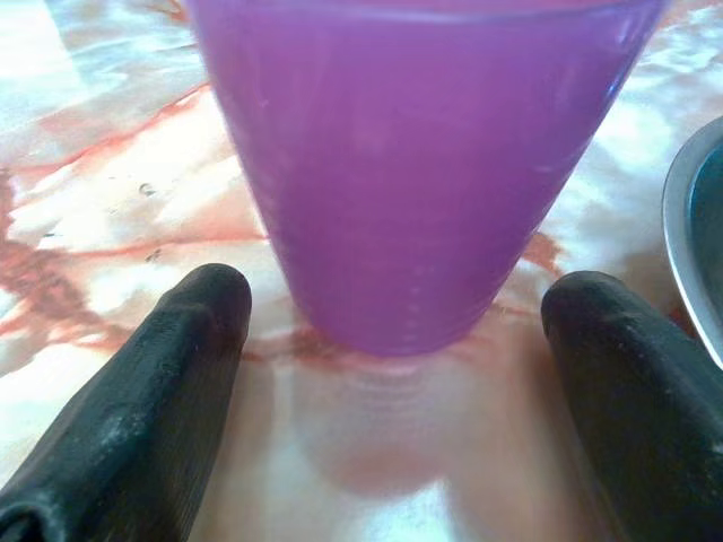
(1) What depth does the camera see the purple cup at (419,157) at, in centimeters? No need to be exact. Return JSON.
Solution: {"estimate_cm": 6}
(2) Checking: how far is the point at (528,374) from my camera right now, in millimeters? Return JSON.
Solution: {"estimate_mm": 109}
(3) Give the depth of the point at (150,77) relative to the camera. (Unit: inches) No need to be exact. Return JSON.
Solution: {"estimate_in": 9}
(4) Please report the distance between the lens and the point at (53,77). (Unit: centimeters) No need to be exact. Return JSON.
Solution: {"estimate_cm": 22}
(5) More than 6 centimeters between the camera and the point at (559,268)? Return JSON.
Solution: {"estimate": true}
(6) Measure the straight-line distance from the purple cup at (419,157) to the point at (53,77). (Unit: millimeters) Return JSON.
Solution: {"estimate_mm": 237}
